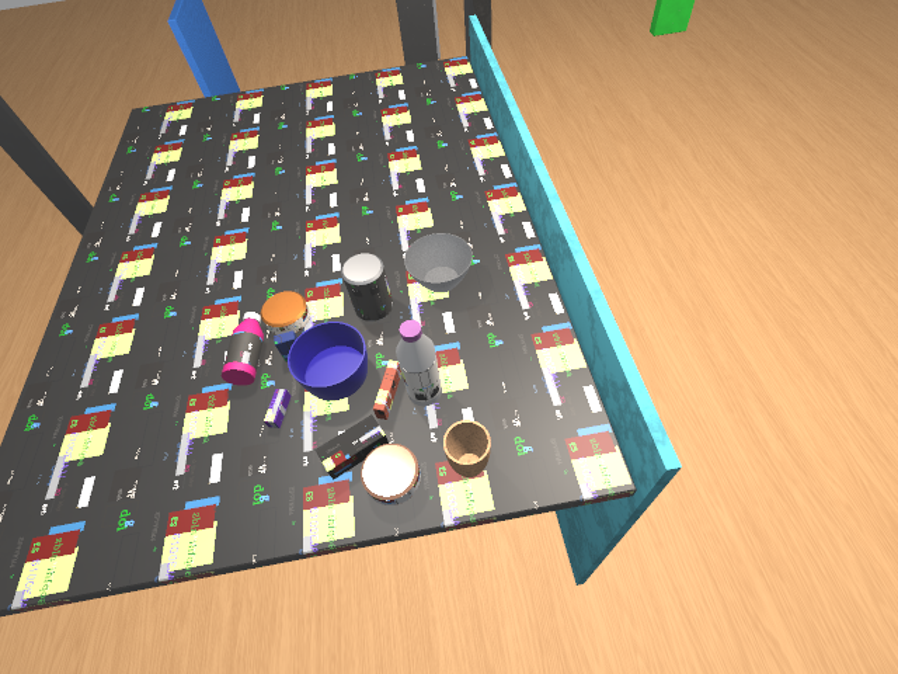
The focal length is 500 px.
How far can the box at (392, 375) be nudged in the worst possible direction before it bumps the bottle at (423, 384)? 1.9 cm
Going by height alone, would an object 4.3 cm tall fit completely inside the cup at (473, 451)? yes
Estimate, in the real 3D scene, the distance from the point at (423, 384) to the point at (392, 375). 7.9 cm
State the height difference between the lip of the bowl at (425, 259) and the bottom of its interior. 6.1 cm
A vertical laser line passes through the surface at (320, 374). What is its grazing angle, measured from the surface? 90 deg
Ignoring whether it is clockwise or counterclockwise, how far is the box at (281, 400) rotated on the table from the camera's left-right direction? 83 deg
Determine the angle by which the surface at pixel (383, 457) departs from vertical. 90 deg
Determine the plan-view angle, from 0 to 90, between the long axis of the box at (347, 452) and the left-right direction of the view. 34 deg
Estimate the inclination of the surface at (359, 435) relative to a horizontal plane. 0 deg
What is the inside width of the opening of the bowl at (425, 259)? 12.4 cm
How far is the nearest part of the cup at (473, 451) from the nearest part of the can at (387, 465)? 4.5 cm
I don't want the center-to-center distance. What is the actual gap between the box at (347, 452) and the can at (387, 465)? 0.8 cm
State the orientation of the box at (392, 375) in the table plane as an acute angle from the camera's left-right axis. 78 deg
